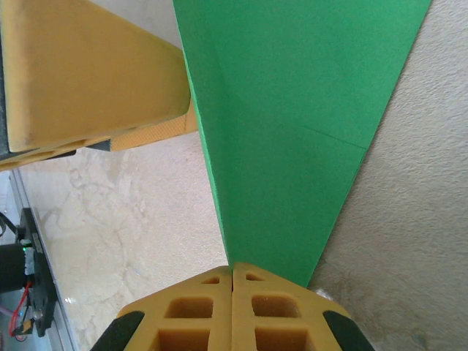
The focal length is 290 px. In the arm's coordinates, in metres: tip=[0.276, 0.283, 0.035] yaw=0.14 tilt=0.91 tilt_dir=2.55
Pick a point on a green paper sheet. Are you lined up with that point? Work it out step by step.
Green paper sheet: pixel (293, 78)
Spot straight below the gripper: (263, 269)
Offset right in the picture ≈ 0.012 m
Offset up in the picture ≈ 0.069 m
Picture right, in the arm's axes = (cos(yaw), sin(yaw)) = (cos(0.14), sin(0.14)) = (0.990, 0.140)
Picture up, in the arm's axes = (-sin(yaw), cos(yaw)) = (-0.140, 0.990)
Move = offset right × picture right + offset up × picture up = 0.012 × (0.990, 0.140) + 0.069 × (-0.140, 0.990) = (0.002, 0.070) m
Goal = tip + move = (0.276, 0.283) + (0.002, 0.070) = (0.278, 0.353) m
Length of the move = √(0.002² + 0.070²) = 0.070 m
Lined up (within 0.02 m)? 0.070 ≥ 0.02, so no
